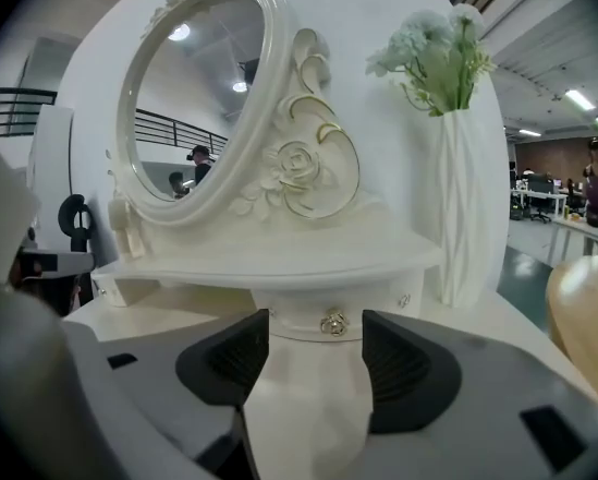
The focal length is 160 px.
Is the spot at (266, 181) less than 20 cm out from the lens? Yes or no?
No.
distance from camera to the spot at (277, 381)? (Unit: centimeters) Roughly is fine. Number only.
13
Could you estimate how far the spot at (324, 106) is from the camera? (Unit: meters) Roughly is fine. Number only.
0.19
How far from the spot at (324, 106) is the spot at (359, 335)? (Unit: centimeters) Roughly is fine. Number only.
29
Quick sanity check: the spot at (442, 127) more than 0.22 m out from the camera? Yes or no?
No.
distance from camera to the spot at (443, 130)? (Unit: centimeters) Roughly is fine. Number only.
10
